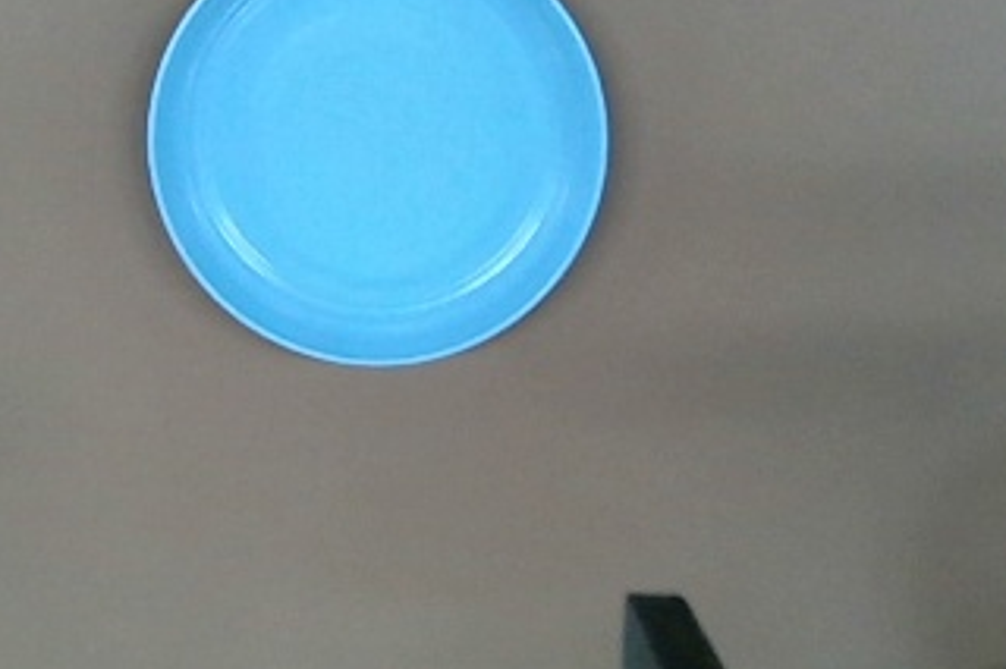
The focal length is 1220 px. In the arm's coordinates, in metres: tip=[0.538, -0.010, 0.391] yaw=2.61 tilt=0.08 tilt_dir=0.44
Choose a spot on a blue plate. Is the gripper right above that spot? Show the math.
Blue plate: at (381, 111)
Spot straight below the gripper: (363, 157)
Offset right in the picture ≈ 0.009 m
Offset up in the picture ≈ 0.020 m
Picture right, in the arm's axes = (cos(yaw), sin(yaw)) = (cos(2.61), sin(2.61)) = (-0.862, 0.507)
Picture up, in the arm's axes = (-sin(yaw), cos(yaw)) = (-0.507, -0.862)
Move = offset right * picture right + offset up * picture up = 0.009 * (-0.862, 0.507) + 0.020 * (-0.507, -0.862) = (-0.018, -0.013) m
New position = tip + move = (0.538, -0.010) + (-0.018, -0.013) = (0.520, -0.023) m
Length of the move = sqrt((-0.018)^2 + (-0.013)^2) = 0.022 m
Lined up (within 0.02 m)? 0.022 >= 0.02, so no
